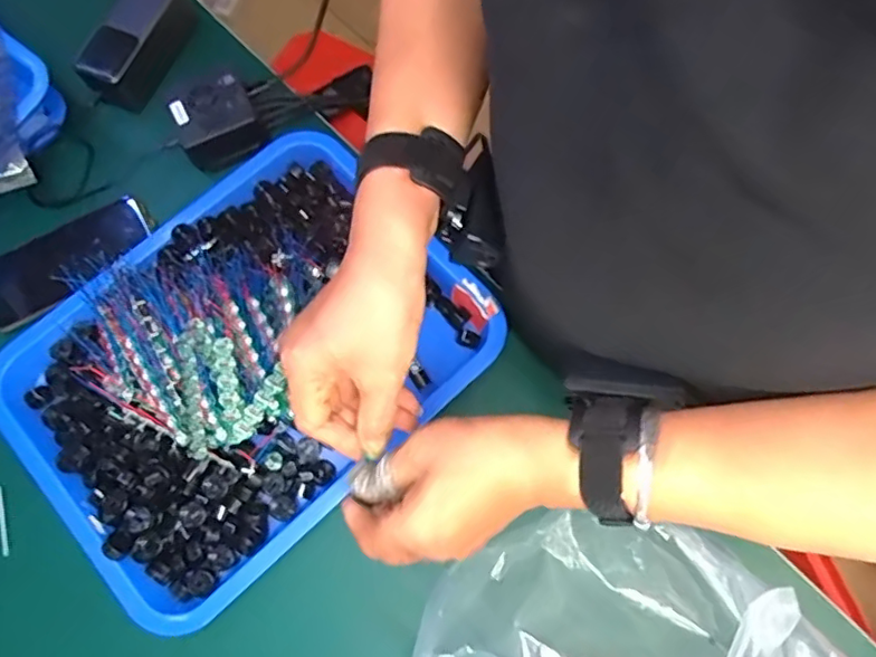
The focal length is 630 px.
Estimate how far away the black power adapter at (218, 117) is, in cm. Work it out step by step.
Opposite edges: (196, 84), (236, 164)
Physical size ≈ 8.8 cm
Size in pixels = √((236 − 196)² + (164 − 84)²) = 89 px
Depth = focal length × physical size / size in pixels = 630 × 8.8 / 89 = 62.3 cm
